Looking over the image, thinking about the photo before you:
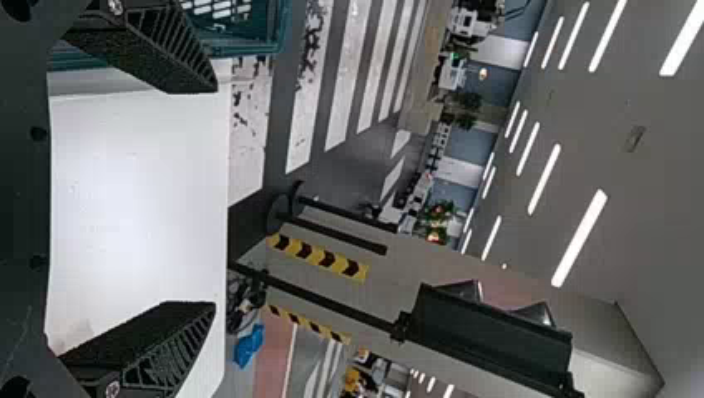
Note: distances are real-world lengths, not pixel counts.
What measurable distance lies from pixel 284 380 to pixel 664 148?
4.612 meters

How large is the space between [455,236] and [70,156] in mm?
15071

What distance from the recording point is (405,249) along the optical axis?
3.007 m

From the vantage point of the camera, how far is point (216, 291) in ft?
2.463

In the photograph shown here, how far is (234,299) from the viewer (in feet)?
8.174

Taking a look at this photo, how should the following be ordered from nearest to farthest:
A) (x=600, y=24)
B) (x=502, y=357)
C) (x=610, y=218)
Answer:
(x=502, y=357)
(x=610, y=218)
(x=600, y=24)

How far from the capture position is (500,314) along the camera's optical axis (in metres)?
1.683

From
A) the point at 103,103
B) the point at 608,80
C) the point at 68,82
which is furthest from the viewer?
the point at 608,80

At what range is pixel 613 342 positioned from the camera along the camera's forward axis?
237.8 centimetres

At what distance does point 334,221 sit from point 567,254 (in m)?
2.691

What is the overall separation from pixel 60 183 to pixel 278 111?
6.594ft

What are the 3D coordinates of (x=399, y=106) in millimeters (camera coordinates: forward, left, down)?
(6212, -812, -1562)

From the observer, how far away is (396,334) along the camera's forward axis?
169.9cm

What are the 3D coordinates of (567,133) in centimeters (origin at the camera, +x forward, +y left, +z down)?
(552.7, -331.9, -98.9)

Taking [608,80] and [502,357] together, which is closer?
[502,357]

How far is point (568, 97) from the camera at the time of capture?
6127 mm

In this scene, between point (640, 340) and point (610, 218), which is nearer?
point (640, 340)

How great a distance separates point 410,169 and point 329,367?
20.716 ft

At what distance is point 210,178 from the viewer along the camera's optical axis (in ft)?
2.020

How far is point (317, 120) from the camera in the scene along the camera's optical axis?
2948 millimetres

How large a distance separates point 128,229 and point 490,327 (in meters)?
1.628

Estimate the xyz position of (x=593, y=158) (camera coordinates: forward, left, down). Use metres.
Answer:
(4.228, -2.857, -0.462)

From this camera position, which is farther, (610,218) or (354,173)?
(354,173)
